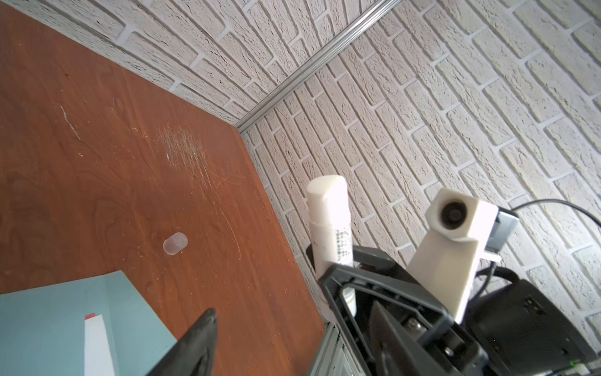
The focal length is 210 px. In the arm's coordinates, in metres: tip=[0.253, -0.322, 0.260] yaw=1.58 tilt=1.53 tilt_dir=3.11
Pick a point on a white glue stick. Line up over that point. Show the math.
White glue stick: at (326, 188)
Where the gripper would land: below the picture
Gap right in the picture ≈ -0.021 m
Gap up in the picture ≈ 0.043 m
Picture right, in the arm's axes = (cos(yaw), sin(yaw)) = (cos(1.58), sin(1.58)) = (-0.009, 1.000)
Picture up, in the arm's axes = (-sin(yaw), cos(yaw)) = (-1.000, -0.009)
Move = gap right × picture right + gap up × picture up = -0.021 × (-0.009, 1.000) + 0.043 × (-1.000, -0.009) = (-0.043, -0.021) m
New position = tip + move = (0.253, -0.322) + (-0.043, -0.021) = (0.210, -0.343) m
Distance to move = √((-0.043)² + (-0.021)²) = 0.048 m
Lined up to begin with (within 0.02 m)? 0.048 ≥ 0.02, so no
